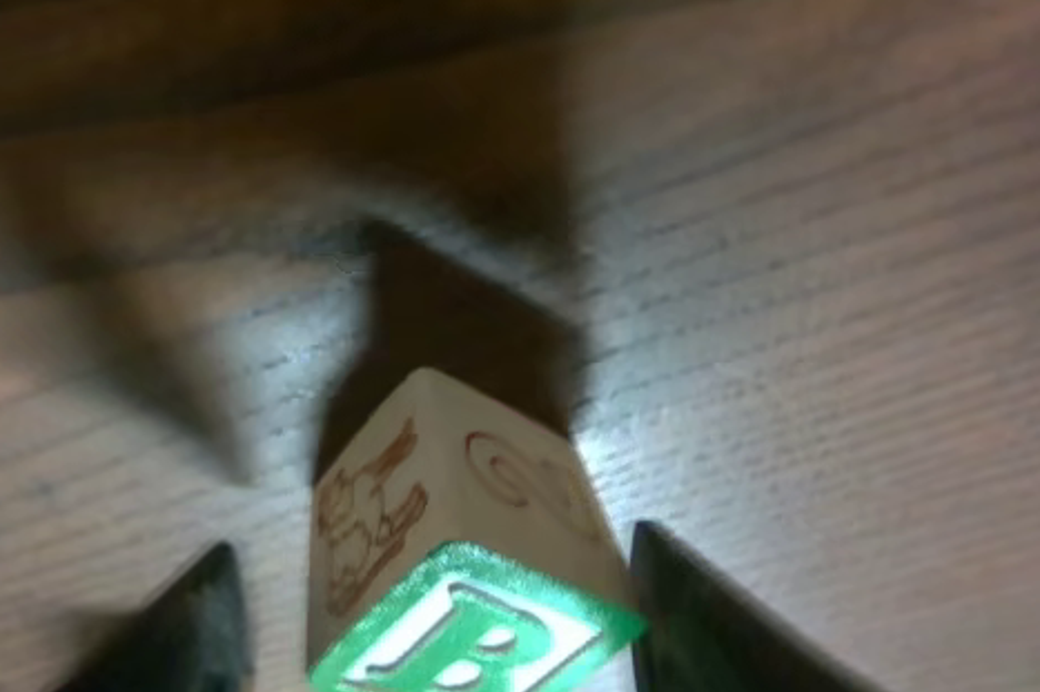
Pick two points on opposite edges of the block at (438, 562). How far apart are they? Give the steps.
Real size: about 4.5 cm
Edges: (314, 496), (610, 654)
Size in pixels = sqrt((610 - 314)^2 + (654 - 496)^2) = 336 px
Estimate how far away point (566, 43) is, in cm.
7.7
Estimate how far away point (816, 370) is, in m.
0.104
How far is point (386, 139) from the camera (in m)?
0.081
